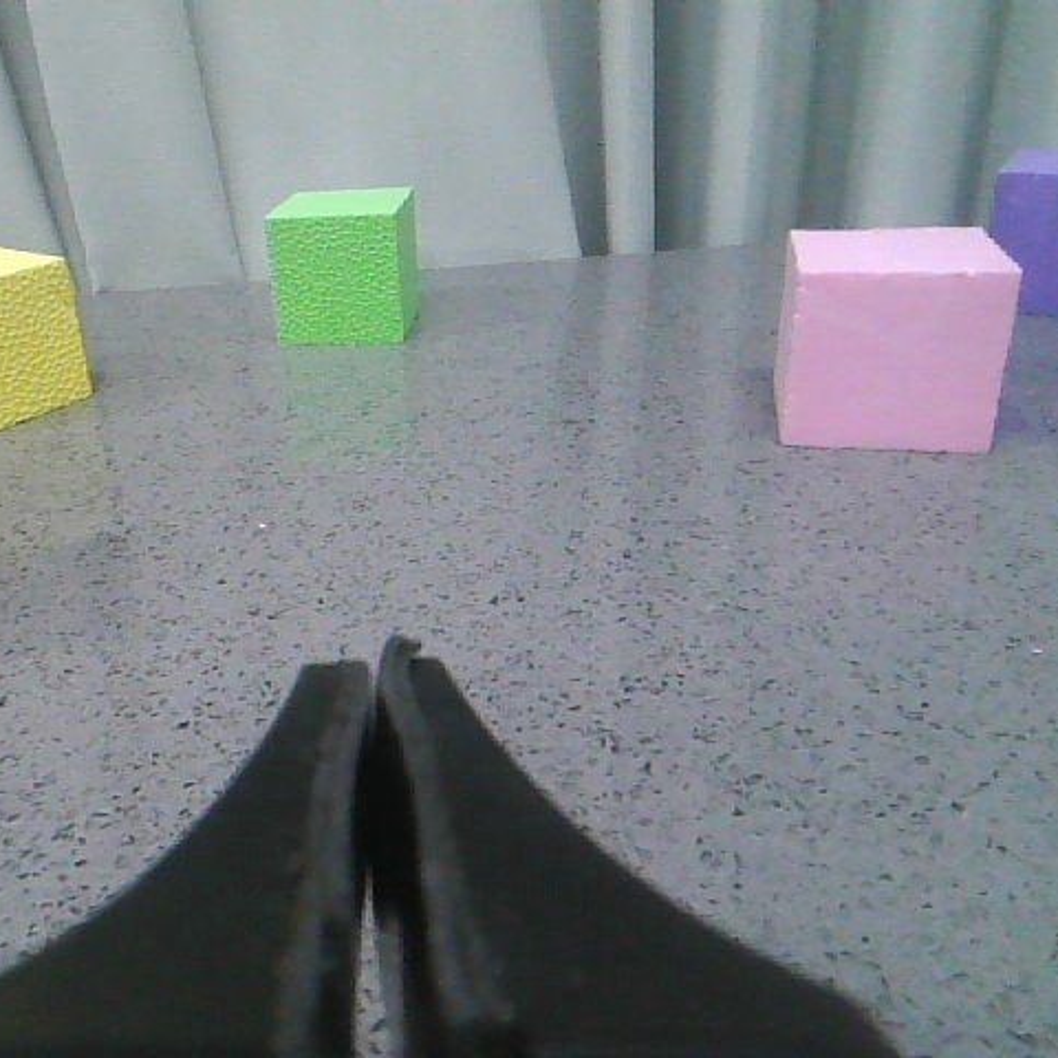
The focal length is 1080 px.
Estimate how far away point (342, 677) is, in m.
0.114
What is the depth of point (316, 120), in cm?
60.4
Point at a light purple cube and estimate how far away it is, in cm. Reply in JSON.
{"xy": [900, 314], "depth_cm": 33.8}
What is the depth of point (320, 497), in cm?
35.8
